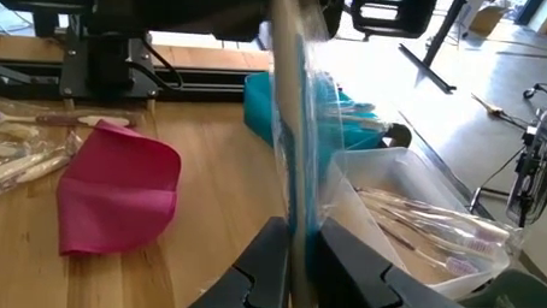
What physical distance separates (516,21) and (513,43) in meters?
0.780

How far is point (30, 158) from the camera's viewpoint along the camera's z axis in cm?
41.8

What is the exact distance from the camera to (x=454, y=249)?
41.1cm

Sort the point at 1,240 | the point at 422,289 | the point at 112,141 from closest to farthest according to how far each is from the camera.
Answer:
1. the point at 422,289
2. the point at 1,240
3. the point at 112,141

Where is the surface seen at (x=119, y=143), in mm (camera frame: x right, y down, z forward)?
(-173, -11, 436)

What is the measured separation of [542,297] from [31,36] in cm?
76.4

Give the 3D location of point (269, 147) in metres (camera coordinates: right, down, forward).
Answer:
(-0.006, -0.009, 0.551)

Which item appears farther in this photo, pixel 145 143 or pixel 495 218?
pixel 495 218

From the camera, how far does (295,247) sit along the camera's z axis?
0.090 metres

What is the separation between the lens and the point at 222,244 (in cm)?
40.4

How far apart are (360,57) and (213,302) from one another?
10.818 ft

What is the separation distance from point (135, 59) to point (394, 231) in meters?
0.448

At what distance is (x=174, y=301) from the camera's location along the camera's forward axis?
34.4cm

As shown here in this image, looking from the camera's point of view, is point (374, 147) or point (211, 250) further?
point (374, 147)

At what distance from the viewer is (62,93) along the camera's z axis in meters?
0.500

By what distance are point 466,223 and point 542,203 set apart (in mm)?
1486

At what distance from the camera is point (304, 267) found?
0.089 meters

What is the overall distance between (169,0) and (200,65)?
22.45 inches

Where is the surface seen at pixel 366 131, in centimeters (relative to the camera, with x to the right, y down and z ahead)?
(12.5, -3.0, 52.8)

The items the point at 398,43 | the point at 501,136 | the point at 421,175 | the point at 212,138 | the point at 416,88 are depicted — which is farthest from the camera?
the point at 398,43

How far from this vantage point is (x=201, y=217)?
1.400 feet

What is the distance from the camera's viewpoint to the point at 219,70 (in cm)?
64.8

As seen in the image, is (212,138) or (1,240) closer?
(1,240)
